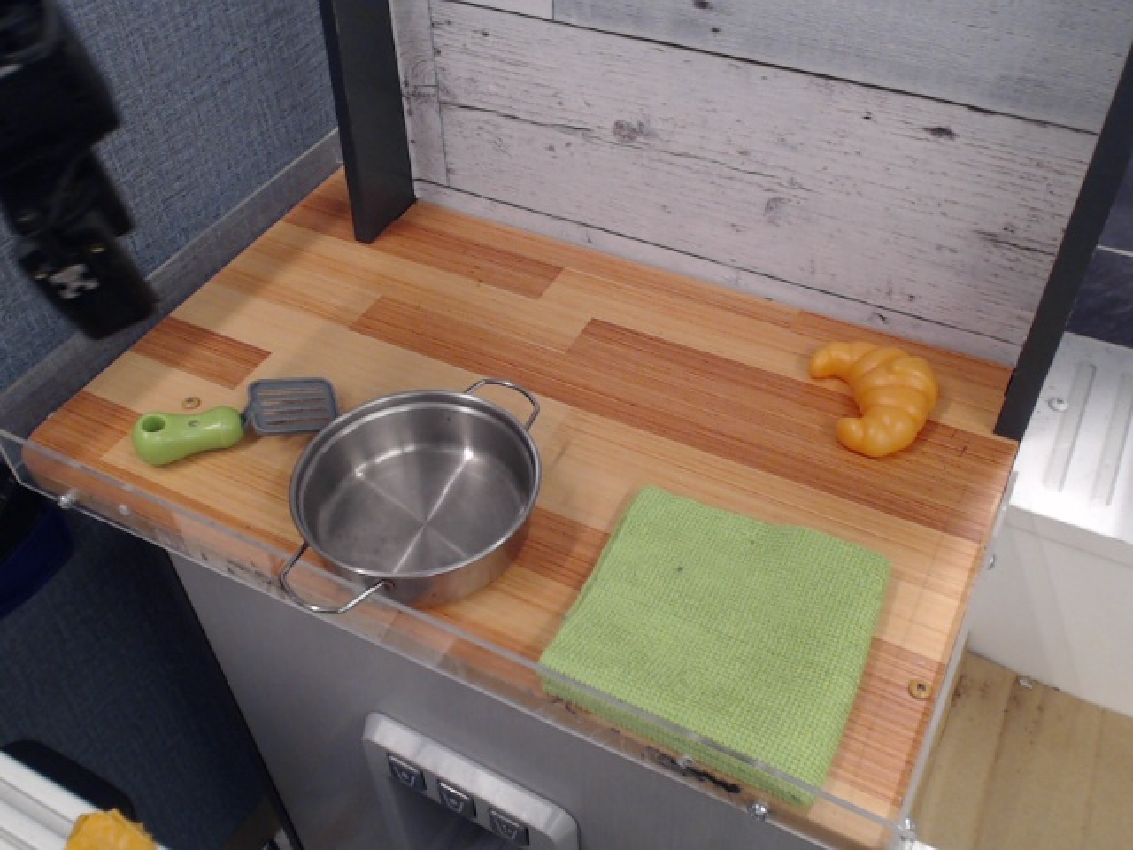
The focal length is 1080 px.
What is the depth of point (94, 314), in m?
0.378
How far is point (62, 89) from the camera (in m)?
0.337
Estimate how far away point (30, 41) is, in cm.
32.3
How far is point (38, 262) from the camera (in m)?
0.345
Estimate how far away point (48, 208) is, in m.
0.330
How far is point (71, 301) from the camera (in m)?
0.366
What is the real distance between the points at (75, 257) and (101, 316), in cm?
4.0
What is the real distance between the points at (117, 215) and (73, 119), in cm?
7.8
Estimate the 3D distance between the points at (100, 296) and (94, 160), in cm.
6.1
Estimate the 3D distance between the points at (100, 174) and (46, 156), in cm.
5.9
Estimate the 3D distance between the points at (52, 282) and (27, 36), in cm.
7.6
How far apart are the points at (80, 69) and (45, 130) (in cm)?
2.3
